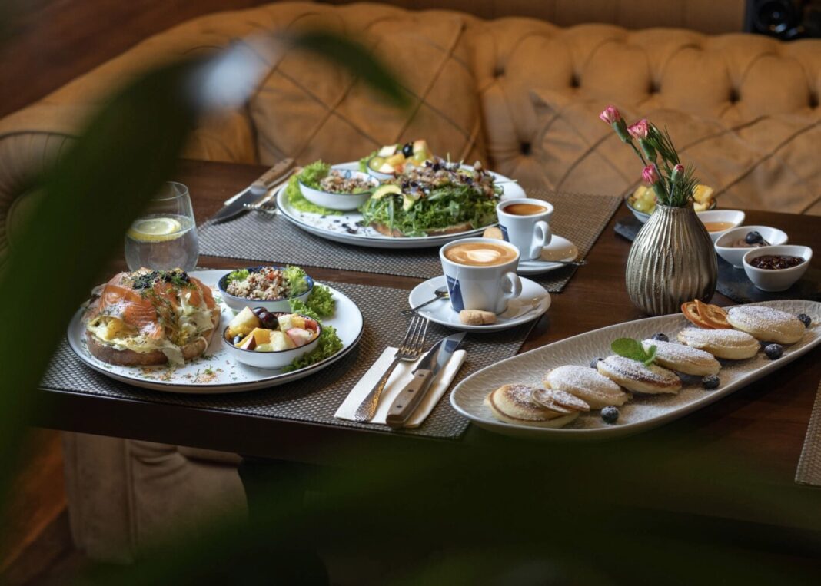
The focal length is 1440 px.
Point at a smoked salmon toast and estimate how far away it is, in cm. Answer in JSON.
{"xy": [150, 319], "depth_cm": 134.7}
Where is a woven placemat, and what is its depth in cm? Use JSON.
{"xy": [324, 382], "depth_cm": 133.2}
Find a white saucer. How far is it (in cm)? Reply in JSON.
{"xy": [503, 321], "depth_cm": 143.9}
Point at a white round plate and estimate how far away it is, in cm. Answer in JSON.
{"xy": [217, 356], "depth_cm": 136.4}
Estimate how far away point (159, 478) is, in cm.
208.4
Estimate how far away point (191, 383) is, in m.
1.297
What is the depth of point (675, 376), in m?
1.291
